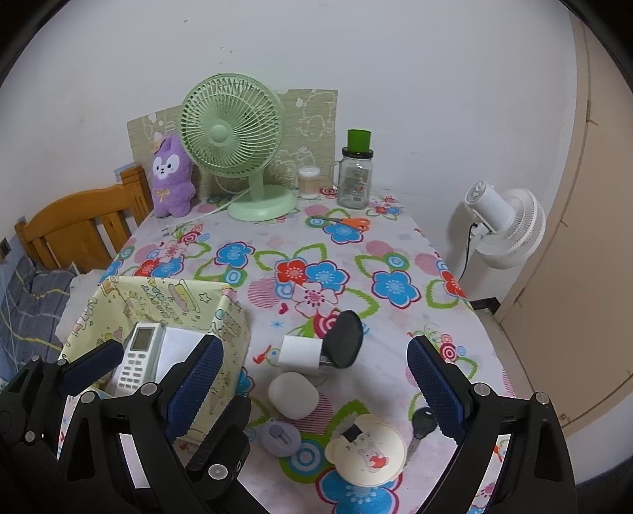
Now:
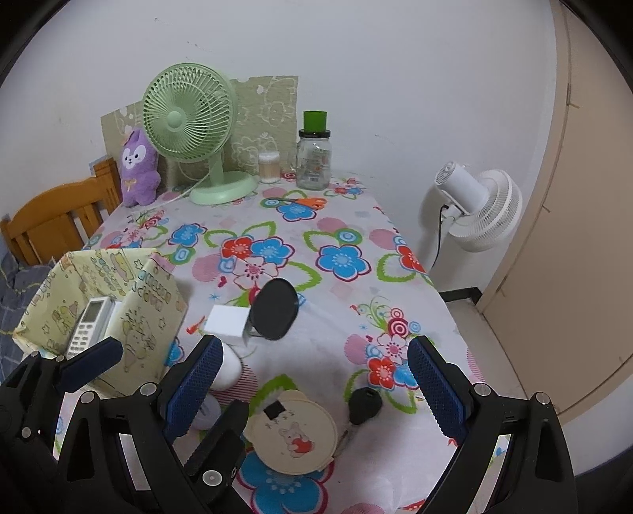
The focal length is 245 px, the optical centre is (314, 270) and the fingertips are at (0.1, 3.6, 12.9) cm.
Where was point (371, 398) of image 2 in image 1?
[430, 416]
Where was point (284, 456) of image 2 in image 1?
[363, 472]
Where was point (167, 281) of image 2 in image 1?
[239, 315]
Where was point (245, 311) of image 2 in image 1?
[318, 343]
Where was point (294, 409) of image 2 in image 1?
[369, 431]
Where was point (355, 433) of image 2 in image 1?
[417, 446]
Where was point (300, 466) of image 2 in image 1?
[376, 479]
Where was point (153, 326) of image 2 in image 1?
[229, 363]
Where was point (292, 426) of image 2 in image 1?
[369, 446]
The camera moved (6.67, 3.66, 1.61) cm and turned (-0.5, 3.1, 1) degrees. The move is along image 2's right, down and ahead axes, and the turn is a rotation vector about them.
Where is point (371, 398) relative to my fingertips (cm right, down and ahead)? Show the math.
In image 1: (430, 416)
Lens distortion: too large to triangulate
Depth by eye ≈ 20.8 cm
Right of the camera ≈ 5.5 cm
Down from the camera ≈ 12.3 cm
Offset = (right, down, depth) - fingertips = (5.5, 12.3, 20.8) - (0.1, 3.6, 12.9) = (5.4, 8.7, 7.9) cm
Is that point where the fingertips would close? no
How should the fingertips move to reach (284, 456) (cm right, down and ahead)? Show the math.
In image 1: (363, 472)
Lens distortion: too large to triangulate
Depth by eye ≈ 16.1 cm
Right of the camera ≈ -2.6 cm
Down from the camera ≈ 15.7 cm
Offset = (right, down, depth) - fingertips = (-2.6, 15.7, 16.1) - (0.1, 3.6, 12.9) = (-2.7, 12.1, 3.2) cm
Is that point where the fingertips would close? no
